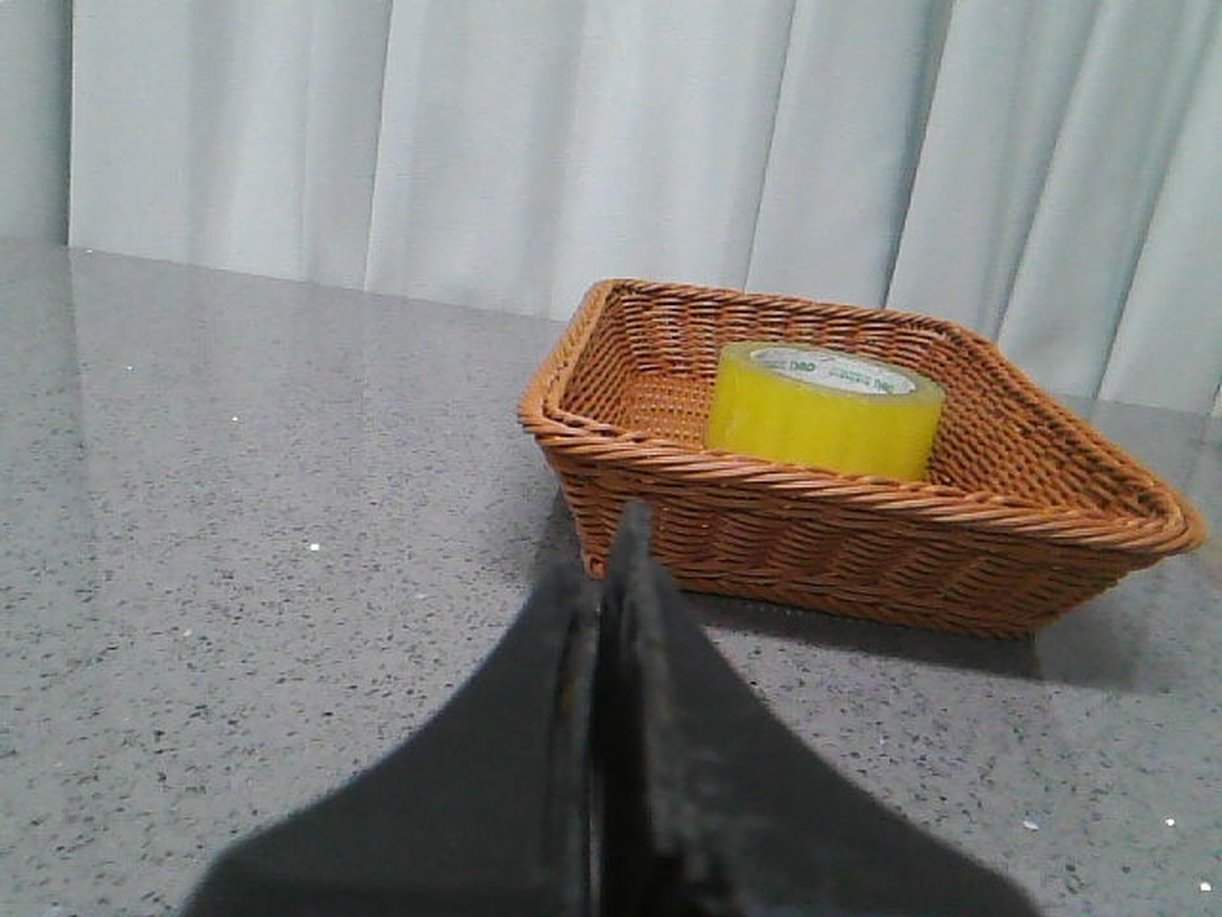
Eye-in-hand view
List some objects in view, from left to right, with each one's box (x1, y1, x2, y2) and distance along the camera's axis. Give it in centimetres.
1. brown wicker basket: [519, 281, 1205, 636], 30.3 cm
2. yellow tape roll: [706, 342, 945, 480], 41.9 cm

